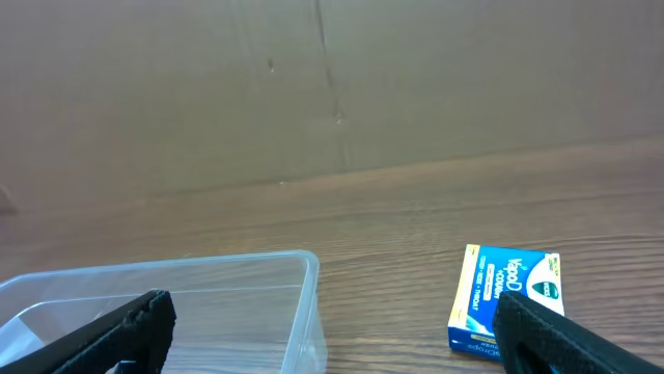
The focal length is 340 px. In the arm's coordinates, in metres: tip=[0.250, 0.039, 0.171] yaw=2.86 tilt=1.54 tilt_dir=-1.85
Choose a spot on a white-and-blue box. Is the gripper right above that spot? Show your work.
White-and-blue box: pixel (501, 269)
Spot straight below the gripper: below the picture
Gap right in the picture ≈ 0.126 m
Gap up in the picture ≈ 0.168 m
Picture right, in the arm's axes = (cos(yaw), sin(yaw)) = (cos(2.86), sin(2.86)) = (-0.961, 0.278)
Picture up, in the arm's axes = (-sin(yaw), cos(yaw)) = (-0.278, -0.961)
Move = gap right * picture right + gap up * picture up = 0.126 * (-0.961, 0.278) + 0.168 * (-0.278, -0.961) = (-0.168, -0.126) m
Target = tip + move = (0.250, 0.039) + (-0.168, -0.126) = (0.082, -0.087) m
Length of the move = sqrt((-0.168)^2 + (-0.126)^2) = 0.210 m
Lined up (within 0.02 m)? 0.210 >= 0.02, so no
